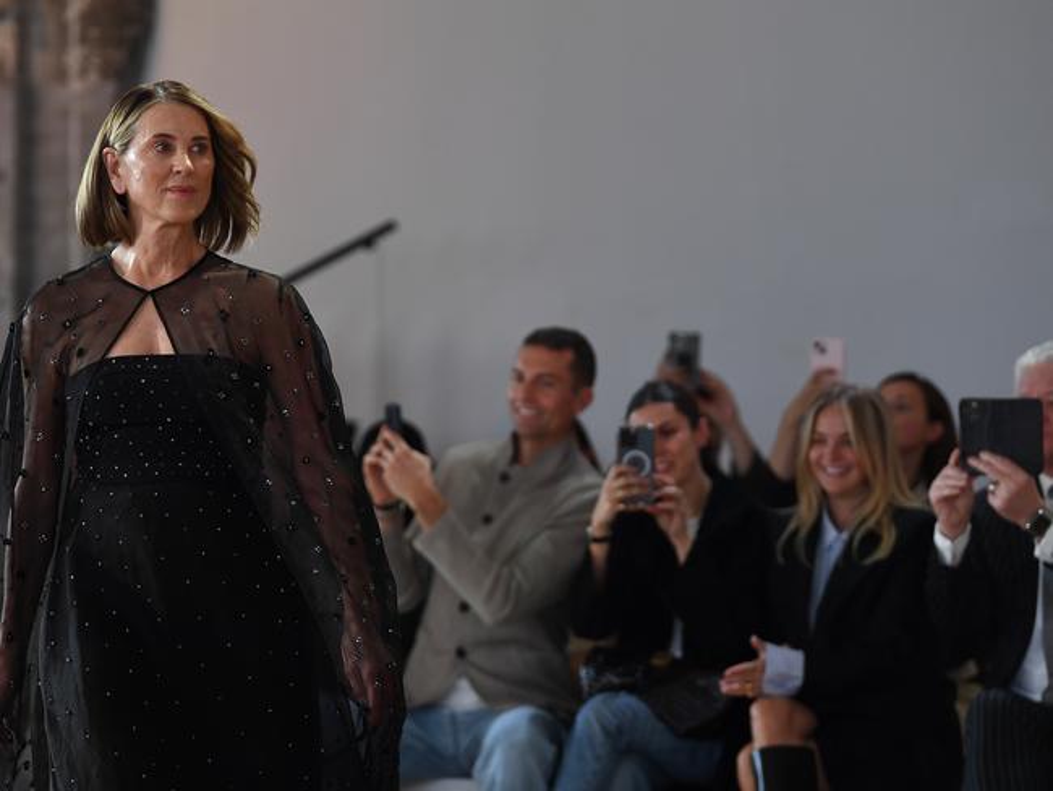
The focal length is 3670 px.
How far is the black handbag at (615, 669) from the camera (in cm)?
889.1
